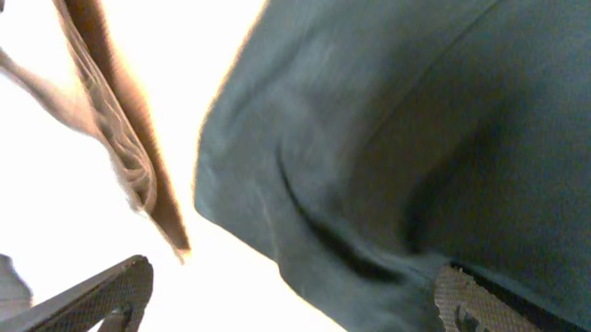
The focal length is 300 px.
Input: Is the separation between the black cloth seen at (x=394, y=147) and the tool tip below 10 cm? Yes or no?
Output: Yes
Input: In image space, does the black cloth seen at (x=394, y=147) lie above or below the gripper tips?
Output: Above
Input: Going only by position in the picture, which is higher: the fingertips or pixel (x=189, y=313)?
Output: The fingertips
